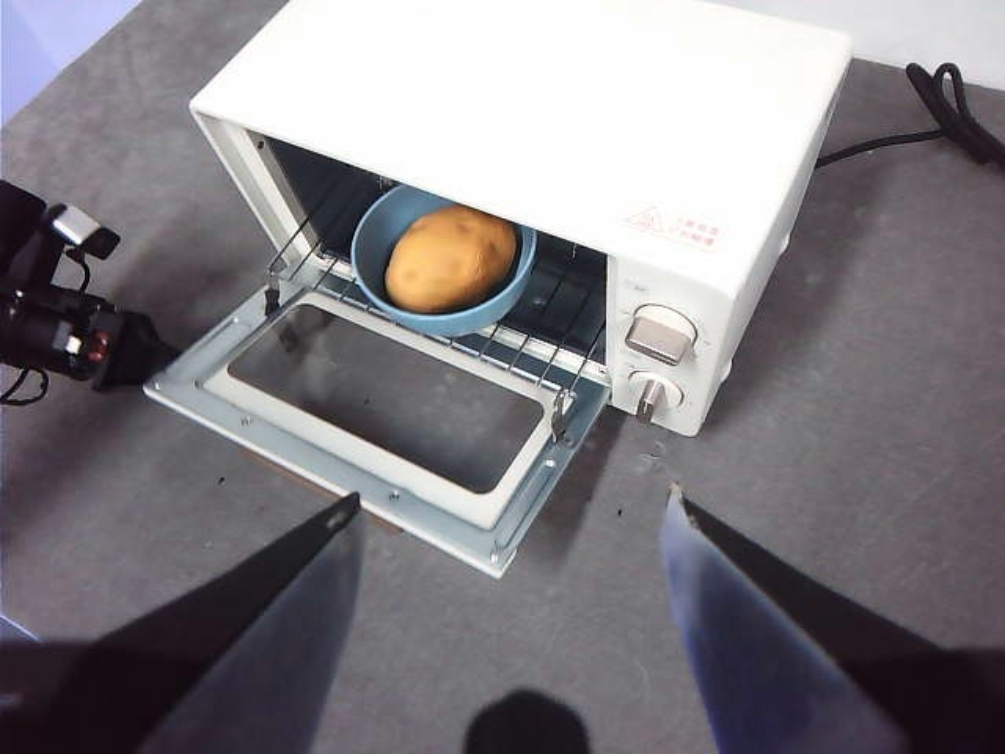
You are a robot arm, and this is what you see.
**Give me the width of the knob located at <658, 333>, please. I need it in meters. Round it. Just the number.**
0.03

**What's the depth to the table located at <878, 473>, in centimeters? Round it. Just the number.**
50

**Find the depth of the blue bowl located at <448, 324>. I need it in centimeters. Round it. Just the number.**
42

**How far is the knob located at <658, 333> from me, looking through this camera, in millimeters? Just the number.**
386

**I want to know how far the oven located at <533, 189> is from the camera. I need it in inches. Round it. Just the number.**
15

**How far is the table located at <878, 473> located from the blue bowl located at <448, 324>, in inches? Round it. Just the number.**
13

